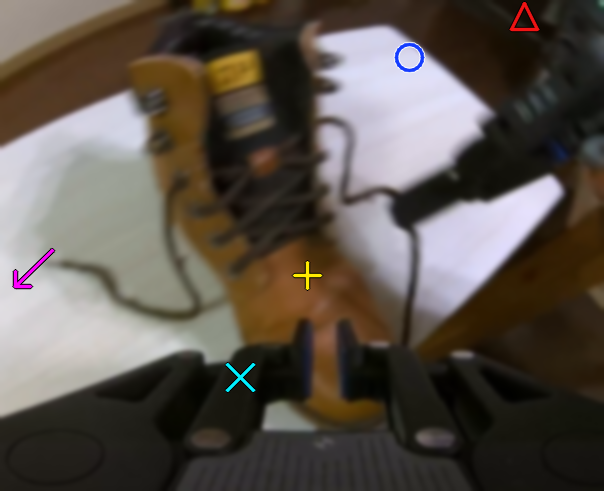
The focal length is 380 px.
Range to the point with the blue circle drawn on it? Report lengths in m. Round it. 0.60 meters
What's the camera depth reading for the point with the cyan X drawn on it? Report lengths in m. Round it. 0.08 meters
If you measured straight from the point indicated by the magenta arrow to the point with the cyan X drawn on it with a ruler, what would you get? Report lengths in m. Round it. 0.28 meters
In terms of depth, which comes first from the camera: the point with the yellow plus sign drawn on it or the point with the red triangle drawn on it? the point with the yellow plus sign drawn on it
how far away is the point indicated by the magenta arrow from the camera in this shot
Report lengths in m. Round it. 0.25 meters
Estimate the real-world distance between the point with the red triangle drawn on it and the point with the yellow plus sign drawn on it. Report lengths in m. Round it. 3.44 meters
